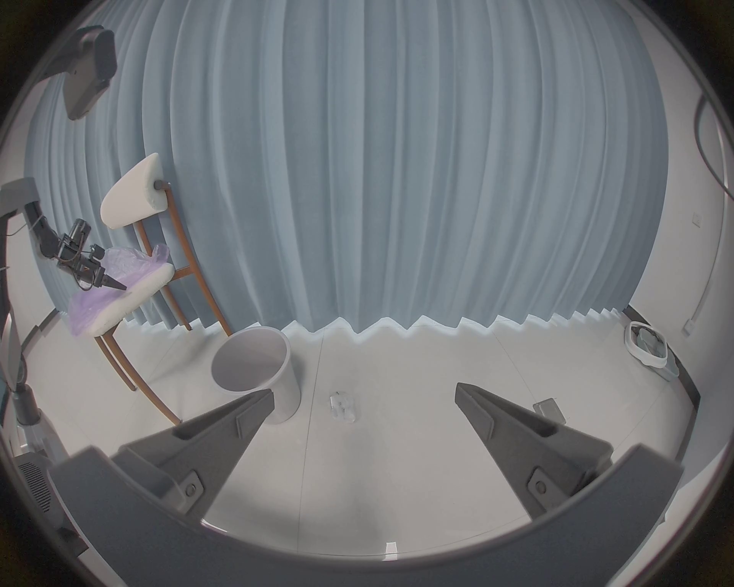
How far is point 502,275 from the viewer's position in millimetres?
694

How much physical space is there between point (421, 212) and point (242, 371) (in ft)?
2.389

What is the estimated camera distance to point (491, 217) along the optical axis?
56.2 cm

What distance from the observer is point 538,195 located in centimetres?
49.4

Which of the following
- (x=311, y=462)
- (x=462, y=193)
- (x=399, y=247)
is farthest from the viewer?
(x=399, y=247)

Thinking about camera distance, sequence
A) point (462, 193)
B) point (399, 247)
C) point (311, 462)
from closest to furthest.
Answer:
point (311, 462)
point (462, 193)
point (399, 247)

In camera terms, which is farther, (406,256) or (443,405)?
(406,256)

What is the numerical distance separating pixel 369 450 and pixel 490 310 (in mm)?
740

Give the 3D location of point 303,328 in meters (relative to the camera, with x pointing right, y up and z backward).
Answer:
(-0.283, -0.155, -0.859)

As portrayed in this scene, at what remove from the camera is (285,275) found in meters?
0.729

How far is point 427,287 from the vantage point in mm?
735

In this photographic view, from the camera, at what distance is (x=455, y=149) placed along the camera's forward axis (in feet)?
1.499

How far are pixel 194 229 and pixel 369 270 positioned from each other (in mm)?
641

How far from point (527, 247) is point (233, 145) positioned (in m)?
1.040

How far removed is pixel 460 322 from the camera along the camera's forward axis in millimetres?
842

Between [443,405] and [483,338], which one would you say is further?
[483,338]

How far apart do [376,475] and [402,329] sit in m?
0.552

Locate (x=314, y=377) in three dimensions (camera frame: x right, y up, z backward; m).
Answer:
(-0.184, -0.295, -0.657)

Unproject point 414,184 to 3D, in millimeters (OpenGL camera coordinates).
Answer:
(144, 327, -537)

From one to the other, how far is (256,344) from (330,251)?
403mm

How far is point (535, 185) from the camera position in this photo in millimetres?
475

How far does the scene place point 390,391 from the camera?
59.4 centimetres
